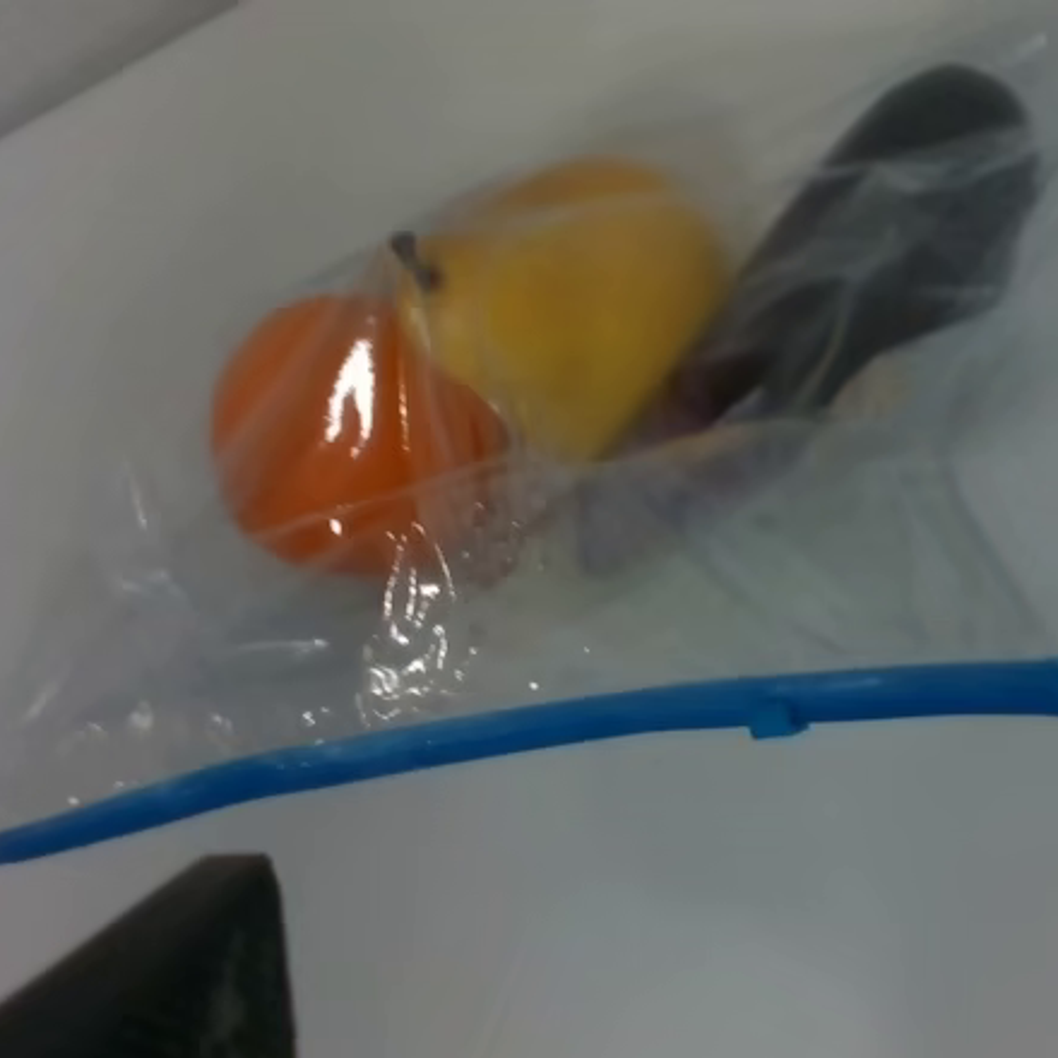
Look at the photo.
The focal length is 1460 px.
the yellow pear at 563,299 width, estimated: 66 millimeters
the orange ball-shaped fruit at 345,446 depth (from camera): 343 millimeters
depth at the yellow pear at 563,299: 308 millimeters
